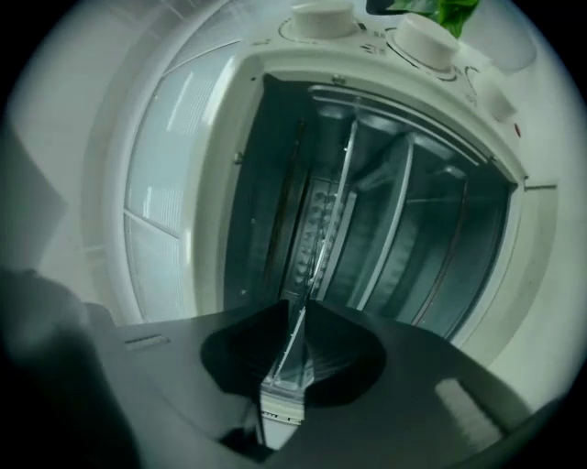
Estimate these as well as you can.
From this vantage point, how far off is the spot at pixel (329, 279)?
The spot at pixel (329, 279) lies at roughly 30.5 cm from the camera.
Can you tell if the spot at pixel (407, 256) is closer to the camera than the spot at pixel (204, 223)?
nope
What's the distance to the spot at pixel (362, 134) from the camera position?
The distance between the lens and the spot at pixel (362, 134) is 9.2 cm.
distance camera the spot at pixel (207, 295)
Seen from the camera, the spot at pixel (207, 295) lies at a depth of 7.7 cm.
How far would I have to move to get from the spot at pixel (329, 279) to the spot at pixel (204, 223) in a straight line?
The real-world distance between the spot at pixel (329, 279) and the spot at pixel (204, 223) is approximately 29.4 cm.
